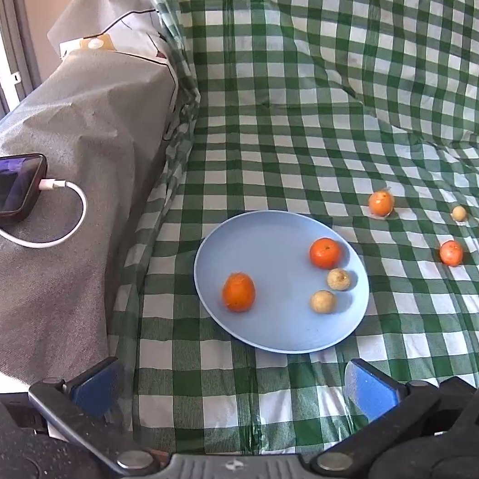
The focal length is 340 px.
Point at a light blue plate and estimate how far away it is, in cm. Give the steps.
Position in the image: (265, 245)
Edge pixels: (194, 264), (368, 299)
Size in the image = √((368 - 194)² + (299 - 264)²) = 177 px
Real size ≈ 19.2 cm
Depth = focal length × real size / size in the image = 340 × 19.2 / 177 = 36.9 cm
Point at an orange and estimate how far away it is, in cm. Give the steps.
Position in the image: (237, 292)
Edge pixels: (238, 272), (238, 311)
Size in the image = 311 - 272 = 39 px
Real size ≈ 4.0 cm
Depth = focal length × real size / size in the image = 340 × 4.0 / 39 = 34.9 cm
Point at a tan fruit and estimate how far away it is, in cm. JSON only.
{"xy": [339, 280], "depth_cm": 36.6}
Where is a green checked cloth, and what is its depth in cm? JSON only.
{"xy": [324, 91], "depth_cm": 56.0}
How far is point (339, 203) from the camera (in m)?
0.485
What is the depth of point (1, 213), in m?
0.202
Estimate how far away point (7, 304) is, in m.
0.195
